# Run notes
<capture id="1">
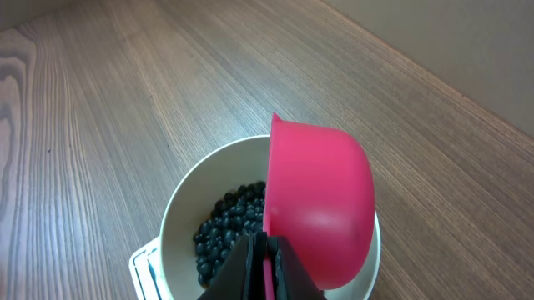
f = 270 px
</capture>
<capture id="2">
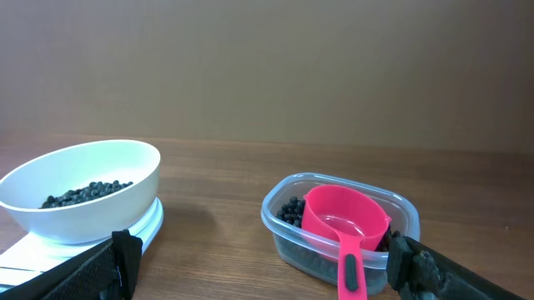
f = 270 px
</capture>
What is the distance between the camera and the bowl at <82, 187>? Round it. The range from the camera to the bowl at <82, 187> is 38 centimetres.
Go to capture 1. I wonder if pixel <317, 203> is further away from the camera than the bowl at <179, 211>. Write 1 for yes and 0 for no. 0
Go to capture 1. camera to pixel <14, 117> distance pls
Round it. The z-distance from the camera to pixel <14, 117> is 47 centimetres.
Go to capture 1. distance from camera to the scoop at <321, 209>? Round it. Measured from the camera, the scoop at <321, 209> is 11 centimetres away.
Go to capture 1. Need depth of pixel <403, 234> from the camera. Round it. The distance from the camera to pixel <403, 234> is 29 centimetres.
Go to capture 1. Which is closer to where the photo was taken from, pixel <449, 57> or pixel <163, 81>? Of pixel <449, 57> and pixel <163, 81>, the one in front from the camera's view is pixel <449, 57>.
